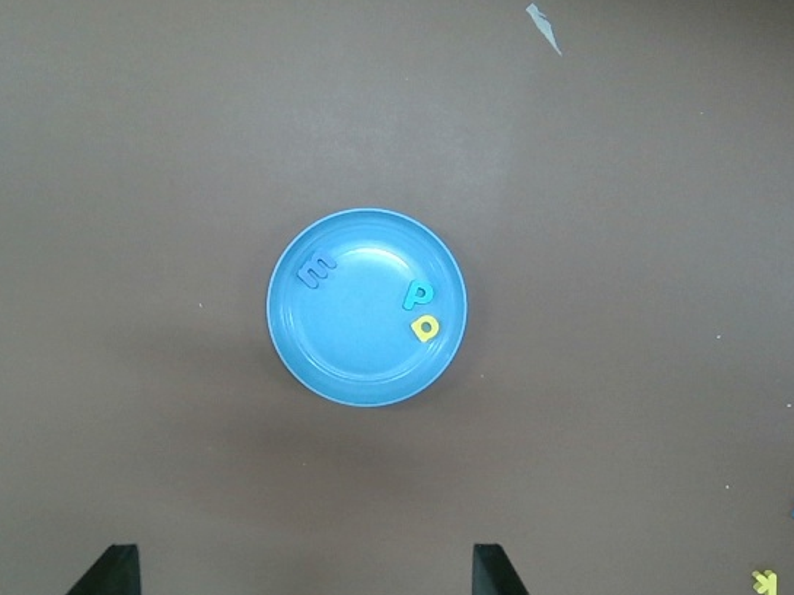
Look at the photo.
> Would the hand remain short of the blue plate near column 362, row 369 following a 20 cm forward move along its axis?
yep
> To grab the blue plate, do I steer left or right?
The answer is right.
